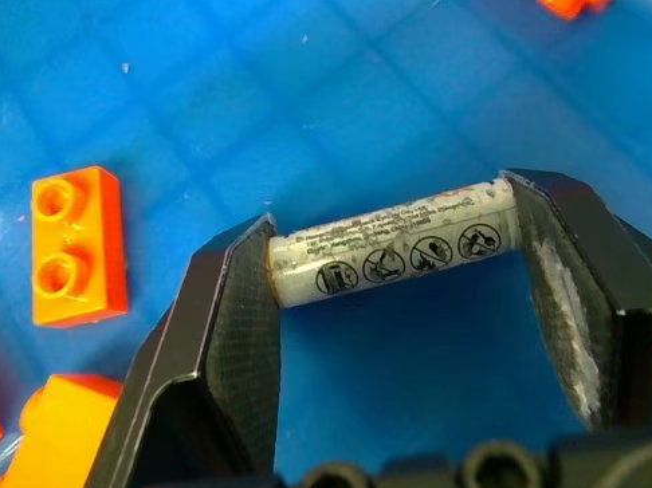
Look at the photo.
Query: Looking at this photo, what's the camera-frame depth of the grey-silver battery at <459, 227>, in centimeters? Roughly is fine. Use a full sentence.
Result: From the viewpoint of this photo, the grey-silver battery at <459, 227> is 9 cm away.
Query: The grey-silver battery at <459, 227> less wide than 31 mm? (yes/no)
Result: yes
